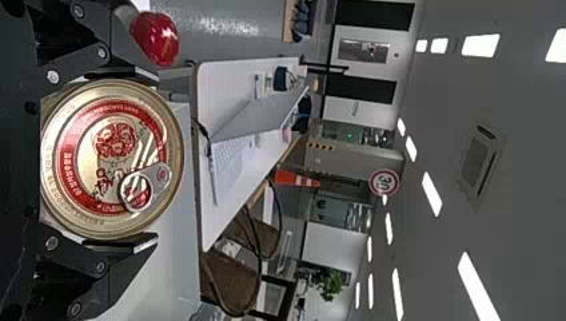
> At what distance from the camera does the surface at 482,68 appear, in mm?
3768 mm.
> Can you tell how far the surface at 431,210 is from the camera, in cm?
464.4 cm.
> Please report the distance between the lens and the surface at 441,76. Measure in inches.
211.8 in.
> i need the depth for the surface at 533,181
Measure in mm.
2463 mm.
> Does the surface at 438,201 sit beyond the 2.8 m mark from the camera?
Yes.
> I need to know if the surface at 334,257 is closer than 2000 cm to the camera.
Yes.
